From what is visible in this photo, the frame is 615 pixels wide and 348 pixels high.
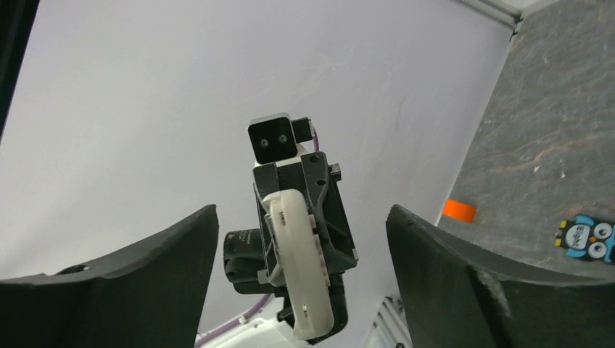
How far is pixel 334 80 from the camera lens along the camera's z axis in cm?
69.9

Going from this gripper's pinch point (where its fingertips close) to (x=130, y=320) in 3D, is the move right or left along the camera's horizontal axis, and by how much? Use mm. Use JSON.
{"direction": "left", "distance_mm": 40}

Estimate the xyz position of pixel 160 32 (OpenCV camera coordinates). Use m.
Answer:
(-0.302, -0.295, 0.646)

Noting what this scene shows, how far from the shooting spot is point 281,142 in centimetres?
29.7

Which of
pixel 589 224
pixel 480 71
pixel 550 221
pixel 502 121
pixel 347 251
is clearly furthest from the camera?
pixel 480 71

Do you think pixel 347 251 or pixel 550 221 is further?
pixel 550 221

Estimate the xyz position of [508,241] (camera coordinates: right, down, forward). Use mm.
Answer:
(323, 105, 497)

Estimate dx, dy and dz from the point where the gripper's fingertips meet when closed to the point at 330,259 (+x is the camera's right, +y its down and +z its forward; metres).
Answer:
(0.017, 0.037, 0.049)

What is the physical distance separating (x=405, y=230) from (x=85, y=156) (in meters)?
0.74

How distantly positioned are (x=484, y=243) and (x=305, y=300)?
21.20 inches

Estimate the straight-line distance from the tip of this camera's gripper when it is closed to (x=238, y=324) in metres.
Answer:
0.30

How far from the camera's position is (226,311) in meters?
0.73

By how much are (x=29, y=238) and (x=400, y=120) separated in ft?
2.83

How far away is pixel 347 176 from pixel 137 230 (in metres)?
0.49

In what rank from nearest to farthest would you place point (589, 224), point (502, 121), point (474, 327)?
1. point (474, 327)
2. point (589, 224)
3. point (502, 121)

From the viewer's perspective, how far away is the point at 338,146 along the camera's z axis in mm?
720

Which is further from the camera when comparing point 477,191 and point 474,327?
point 477,191

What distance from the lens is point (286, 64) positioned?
2.239 ft

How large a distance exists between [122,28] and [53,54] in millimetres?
146

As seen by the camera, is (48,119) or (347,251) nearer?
(347,251)

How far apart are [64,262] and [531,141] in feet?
3.15

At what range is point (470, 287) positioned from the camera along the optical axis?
0.07 m

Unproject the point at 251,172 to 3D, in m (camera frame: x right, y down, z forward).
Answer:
(-0.123, -0.005, 0.706)

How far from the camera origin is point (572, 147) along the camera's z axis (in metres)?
0.45

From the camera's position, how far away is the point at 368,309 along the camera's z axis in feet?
2.59

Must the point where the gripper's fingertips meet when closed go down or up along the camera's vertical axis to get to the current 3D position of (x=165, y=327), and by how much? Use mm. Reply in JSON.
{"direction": "down", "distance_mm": 28}

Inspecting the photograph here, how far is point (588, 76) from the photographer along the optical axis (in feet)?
1.51
